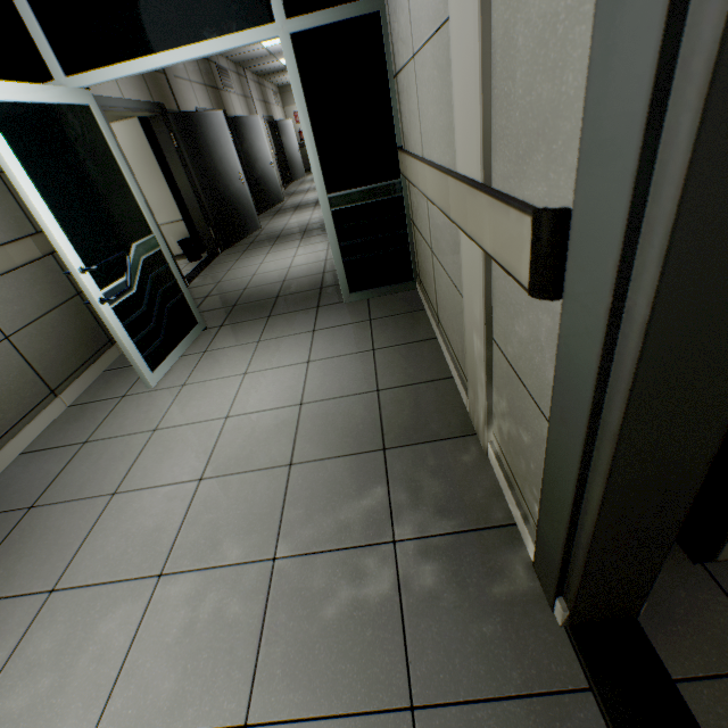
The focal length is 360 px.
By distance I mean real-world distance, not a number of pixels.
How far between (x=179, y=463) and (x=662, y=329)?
7.39ft

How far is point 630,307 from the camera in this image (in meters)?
0.57

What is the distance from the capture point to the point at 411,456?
1.80 m

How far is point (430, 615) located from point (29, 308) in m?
3.40

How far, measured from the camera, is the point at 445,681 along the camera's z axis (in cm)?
108

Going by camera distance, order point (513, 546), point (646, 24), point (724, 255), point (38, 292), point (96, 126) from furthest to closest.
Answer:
1. point (38, 292)
2. point (96, 126)
3. point (513, 546)
4. point (724, 255)
5. point (646, 24)

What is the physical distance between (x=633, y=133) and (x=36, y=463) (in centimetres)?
325

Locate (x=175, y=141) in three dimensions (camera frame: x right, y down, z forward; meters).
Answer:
(-2.82, -3.33, 5.45)

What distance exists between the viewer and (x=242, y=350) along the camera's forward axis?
3.12m

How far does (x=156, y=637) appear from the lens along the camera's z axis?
4.39 ft

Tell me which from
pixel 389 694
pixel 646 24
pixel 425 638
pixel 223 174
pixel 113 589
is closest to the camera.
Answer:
pixel 646 24

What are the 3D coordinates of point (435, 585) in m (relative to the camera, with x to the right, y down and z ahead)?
(0.25, 0.79, 1.30)

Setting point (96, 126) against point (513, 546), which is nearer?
point (513, 546)

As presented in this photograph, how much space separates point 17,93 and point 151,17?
3.25ft

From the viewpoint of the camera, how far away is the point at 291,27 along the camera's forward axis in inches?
96.0

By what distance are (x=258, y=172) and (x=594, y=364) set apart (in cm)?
1003

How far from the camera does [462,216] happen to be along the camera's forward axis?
126 cm

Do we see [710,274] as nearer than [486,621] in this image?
Yes

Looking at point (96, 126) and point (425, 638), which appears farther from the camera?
point (96, 126)

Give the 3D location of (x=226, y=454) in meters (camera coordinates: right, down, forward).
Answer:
(-0.78, 0.52, 2.08)

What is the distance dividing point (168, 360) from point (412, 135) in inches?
99.7

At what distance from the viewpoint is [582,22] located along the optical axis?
0.56 m

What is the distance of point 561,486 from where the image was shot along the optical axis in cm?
91
